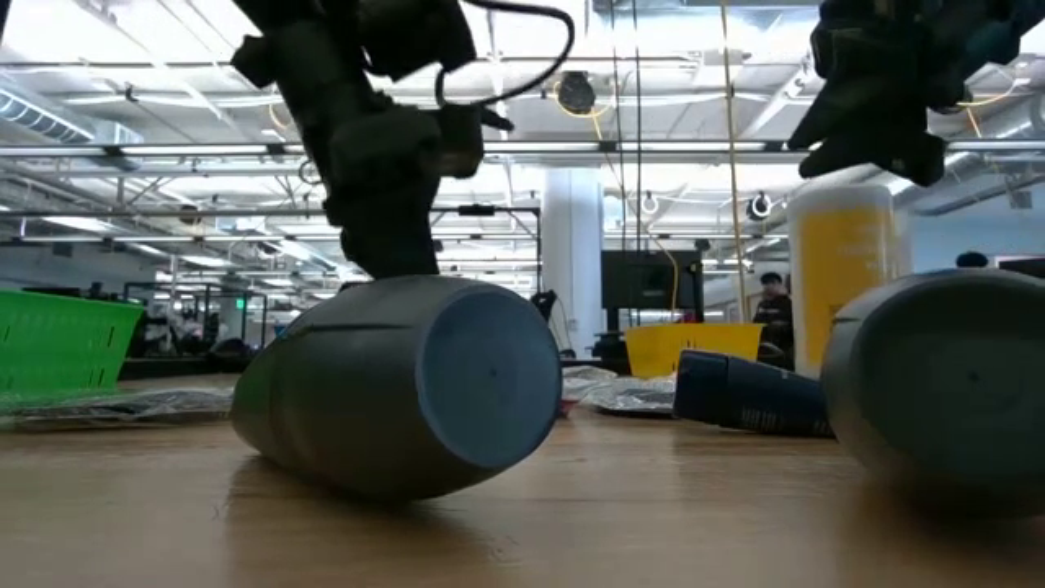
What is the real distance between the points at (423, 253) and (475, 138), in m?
0.092
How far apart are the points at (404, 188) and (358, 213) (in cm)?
2.9
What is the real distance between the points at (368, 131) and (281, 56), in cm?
12.6
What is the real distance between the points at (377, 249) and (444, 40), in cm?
14.9
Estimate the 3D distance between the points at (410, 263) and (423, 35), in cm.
15.0
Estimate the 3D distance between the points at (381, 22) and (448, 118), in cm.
7.0
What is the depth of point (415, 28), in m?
0.339
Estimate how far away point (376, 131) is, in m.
0.267
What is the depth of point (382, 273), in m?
0.369
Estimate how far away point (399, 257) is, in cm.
31.8
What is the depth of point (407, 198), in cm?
31.4
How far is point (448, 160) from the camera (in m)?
0.371
